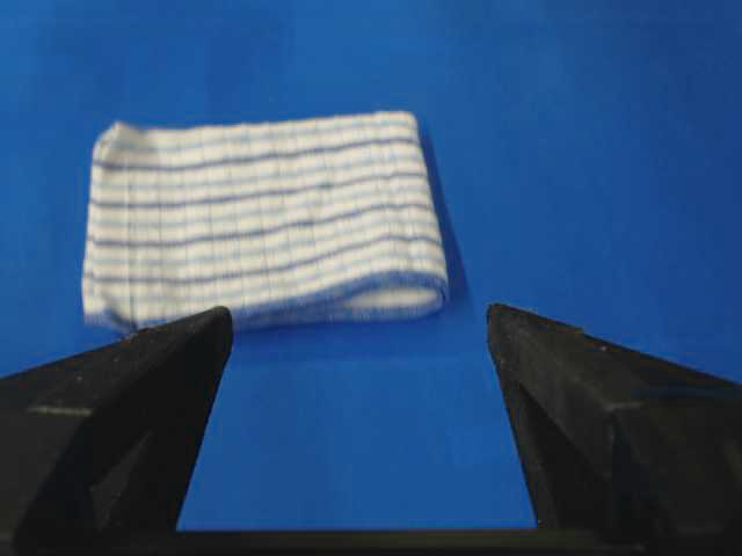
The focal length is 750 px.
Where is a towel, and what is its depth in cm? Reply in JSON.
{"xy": [261, 217], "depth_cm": 39.7}
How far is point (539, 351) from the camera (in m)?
0.120
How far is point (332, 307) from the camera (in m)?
0.364
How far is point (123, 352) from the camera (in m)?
0.113
